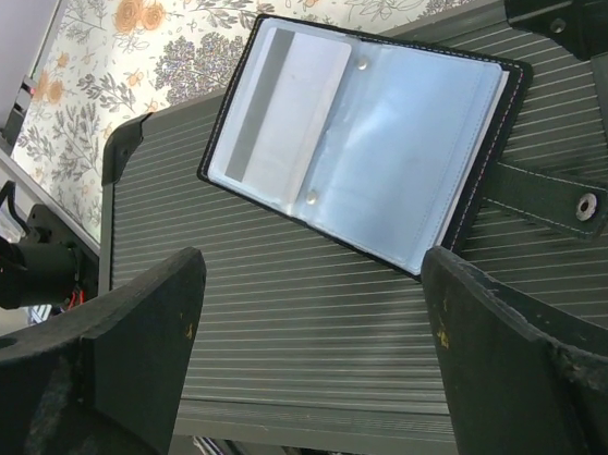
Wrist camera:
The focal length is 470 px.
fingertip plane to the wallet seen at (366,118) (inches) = 3.6
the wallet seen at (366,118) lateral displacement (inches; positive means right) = 1.0
